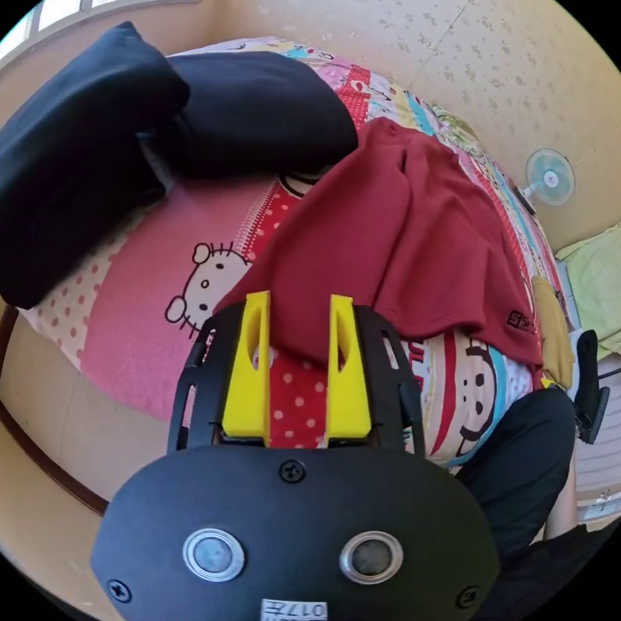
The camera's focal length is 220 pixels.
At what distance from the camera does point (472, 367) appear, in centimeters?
The depth is 25.9 cm.

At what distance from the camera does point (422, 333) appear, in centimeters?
The depth is 23.1 cm.

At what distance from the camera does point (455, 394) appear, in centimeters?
The depth is 23.7 cm.

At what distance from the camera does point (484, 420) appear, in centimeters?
The depth is 24.7 cm.

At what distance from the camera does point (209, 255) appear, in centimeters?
The depth is 18.7 cm.

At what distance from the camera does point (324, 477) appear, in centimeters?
The depth is 4.7 cm.

